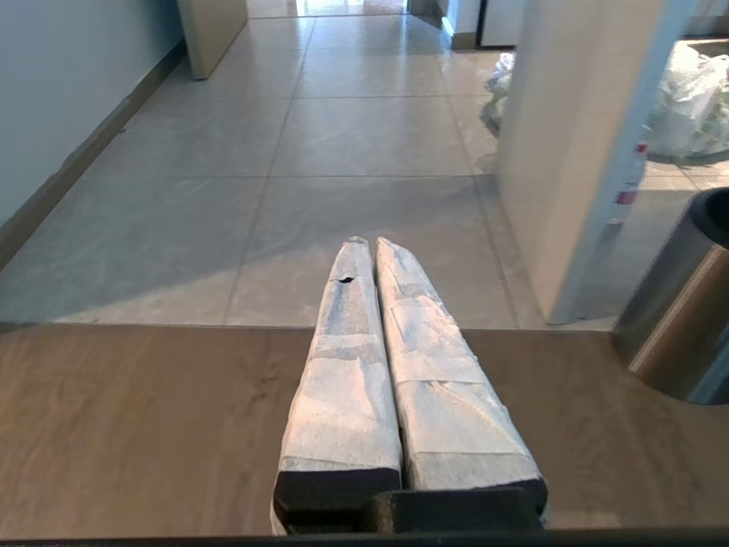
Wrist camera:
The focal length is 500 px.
### Find the distance between the spot at pixel <532, 263> and the camera. No need to be exact.
1.1m

### Find the distance between the spot at pixel <663, 181> and the camera. No need to be exact.
1.5m

### Find the distance between the spot at pixel <120, 115> and the camera. No need to be exact.
1.7m

### Find the distance between the spot at pixel <696, 146> and the camera. No need to be exact.
1.5m

### Find the distance between the spot at pixel <142, 138> and the camera. No need to be exact.
1.7m

### Find the distance between the spot at pixel <228, 238> and the camera. No need to be exact.
1.2m

### For this image, determine the depth of the spot at pixel <560, 269>. No need to be exact.
1.0m

### what is distance between the spot at pixel <142, 138> and the spot at pixel <696, 146>
No need to be exact.
1.8m

